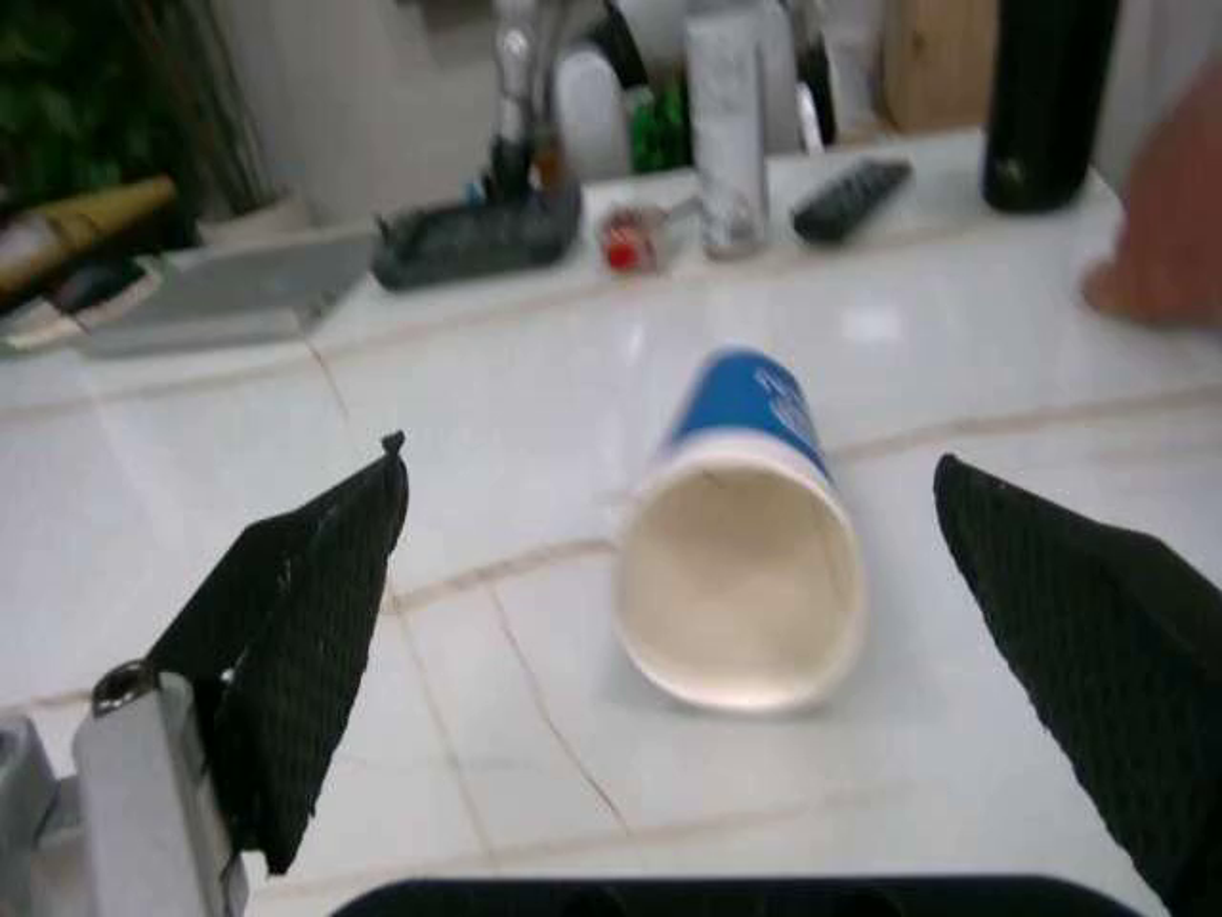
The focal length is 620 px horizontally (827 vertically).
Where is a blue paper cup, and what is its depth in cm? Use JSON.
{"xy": [715, 505], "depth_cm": 26.7}
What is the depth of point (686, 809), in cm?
24.3
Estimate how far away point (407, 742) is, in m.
0.29
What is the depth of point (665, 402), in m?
0.45
